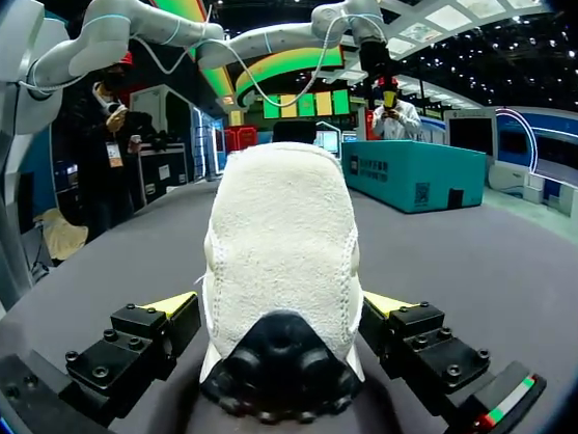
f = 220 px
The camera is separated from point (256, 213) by 0.064 metres.
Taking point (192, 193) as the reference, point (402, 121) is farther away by 1.045 metres.
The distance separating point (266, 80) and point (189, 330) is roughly 7.834 metres.
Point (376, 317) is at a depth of 0.080 metres.
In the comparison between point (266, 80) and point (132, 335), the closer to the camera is point (132, 335).
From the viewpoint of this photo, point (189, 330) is 0.096 metres away.
